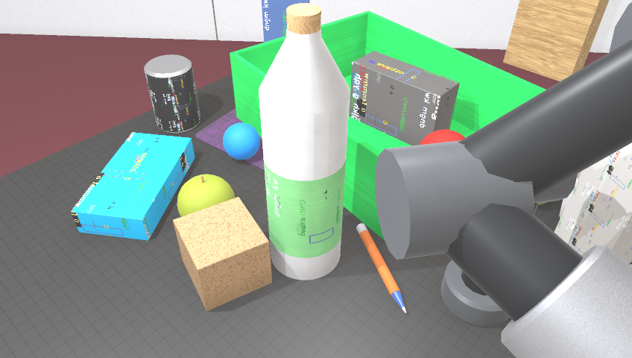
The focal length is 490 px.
### Estimate the real-world distance between the box at (135, 186) and the ball at (241, 141).
~16.2 cm

### Estimate the real-world distance between the spot at pixel (551, 99) and the spot at pixel (623, 238).
~32.7 cm

### Estimate the real-world distance between the spot at pixel (228, 144) and the can at (173, 92).
~13.2 cm

### Estimate the real-world distance between the spot at pixel (279, 45) and the spot at pixel (323, 187).
~40.7 cm

### Estimate the real-world distance between the spot at pixel (546, 302) and the spot at pixel (373, 356).
~32.0 cm

### Give the depth of the can at (173, 92) relative to the camera.
~77.3 cm

